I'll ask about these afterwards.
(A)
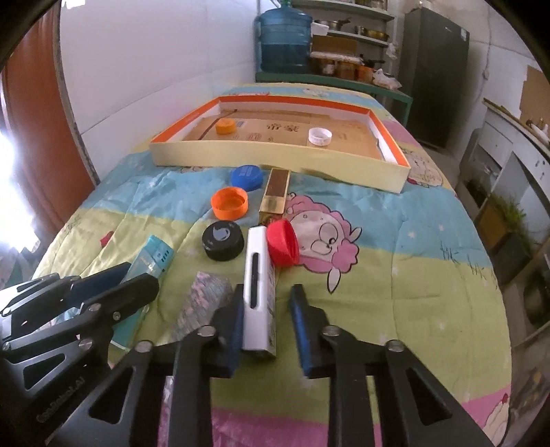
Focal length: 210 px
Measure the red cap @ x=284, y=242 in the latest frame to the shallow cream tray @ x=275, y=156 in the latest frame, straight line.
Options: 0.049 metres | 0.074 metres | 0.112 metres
0.112 metres

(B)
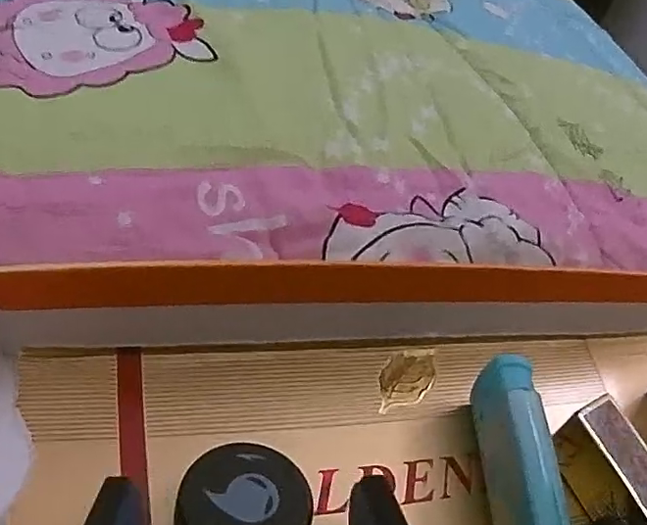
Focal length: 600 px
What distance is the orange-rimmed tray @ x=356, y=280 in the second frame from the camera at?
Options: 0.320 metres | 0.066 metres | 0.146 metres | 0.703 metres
0.146 metres

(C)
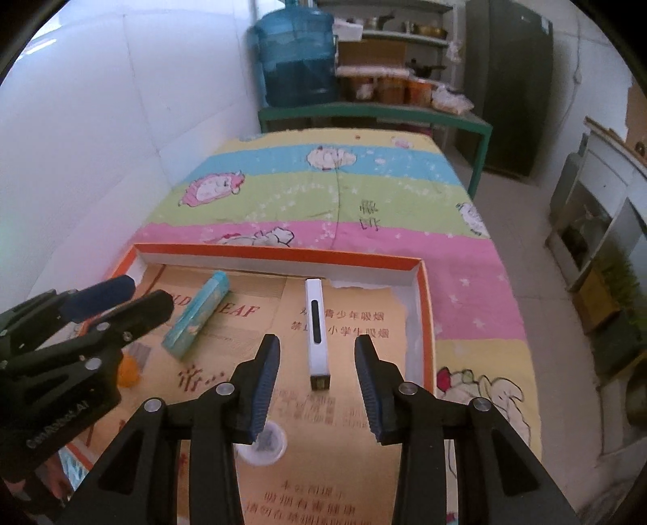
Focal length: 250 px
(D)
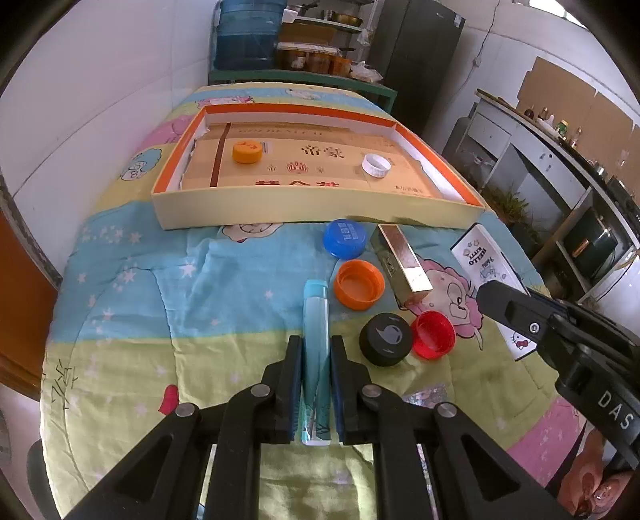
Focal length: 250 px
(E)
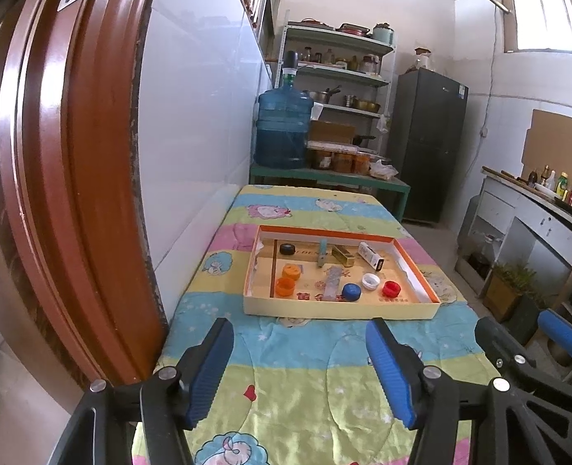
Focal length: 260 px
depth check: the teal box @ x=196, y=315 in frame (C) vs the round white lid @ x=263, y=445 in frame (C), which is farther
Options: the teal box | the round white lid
the teal box

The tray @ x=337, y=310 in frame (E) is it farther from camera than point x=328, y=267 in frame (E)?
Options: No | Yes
No

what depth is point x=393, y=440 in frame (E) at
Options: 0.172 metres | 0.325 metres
0.172 metres

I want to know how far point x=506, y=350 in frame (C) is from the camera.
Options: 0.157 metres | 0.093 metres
0.157 metres

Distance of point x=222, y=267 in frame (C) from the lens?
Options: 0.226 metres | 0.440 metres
0.226 metres

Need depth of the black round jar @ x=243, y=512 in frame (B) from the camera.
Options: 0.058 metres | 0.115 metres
0.115 metres

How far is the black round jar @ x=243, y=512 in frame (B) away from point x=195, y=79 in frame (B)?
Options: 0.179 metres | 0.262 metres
0.179 metres

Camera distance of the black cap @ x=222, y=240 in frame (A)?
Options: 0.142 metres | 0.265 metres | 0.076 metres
0.142 metres

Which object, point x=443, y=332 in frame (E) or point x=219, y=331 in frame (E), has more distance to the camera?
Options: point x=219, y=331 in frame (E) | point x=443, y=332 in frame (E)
point x=443, y=332 in frame (E)

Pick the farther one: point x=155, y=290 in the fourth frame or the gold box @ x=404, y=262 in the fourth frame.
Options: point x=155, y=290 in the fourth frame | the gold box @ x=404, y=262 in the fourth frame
the gold box @ x=404, y=262 in the fourth frame

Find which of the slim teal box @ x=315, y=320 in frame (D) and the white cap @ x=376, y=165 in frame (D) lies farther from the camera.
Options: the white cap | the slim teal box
the white cap

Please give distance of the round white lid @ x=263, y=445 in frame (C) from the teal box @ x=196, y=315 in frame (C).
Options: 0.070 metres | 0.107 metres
0.107 metres

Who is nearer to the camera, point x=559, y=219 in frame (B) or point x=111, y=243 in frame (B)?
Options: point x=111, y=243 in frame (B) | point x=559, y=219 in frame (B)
point x=111, y=243 in frame (B)

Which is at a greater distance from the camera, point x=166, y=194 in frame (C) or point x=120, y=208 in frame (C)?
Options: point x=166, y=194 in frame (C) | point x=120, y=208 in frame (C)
point x=166, y=194 in frame (C)

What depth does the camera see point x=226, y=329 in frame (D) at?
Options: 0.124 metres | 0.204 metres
0.124 metres

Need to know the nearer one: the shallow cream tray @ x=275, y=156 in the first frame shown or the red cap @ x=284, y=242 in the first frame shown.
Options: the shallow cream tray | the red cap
the red cap

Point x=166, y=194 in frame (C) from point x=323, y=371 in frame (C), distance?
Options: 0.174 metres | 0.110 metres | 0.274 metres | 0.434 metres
0.434 metres

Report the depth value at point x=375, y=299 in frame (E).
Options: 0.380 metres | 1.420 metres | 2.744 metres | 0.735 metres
0.380 metres

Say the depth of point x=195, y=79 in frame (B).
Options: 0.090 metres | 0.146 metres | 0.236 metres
0.236 metres

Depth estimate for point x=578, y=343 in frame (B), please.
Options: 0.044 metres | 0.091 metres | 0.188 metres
0.188 metres

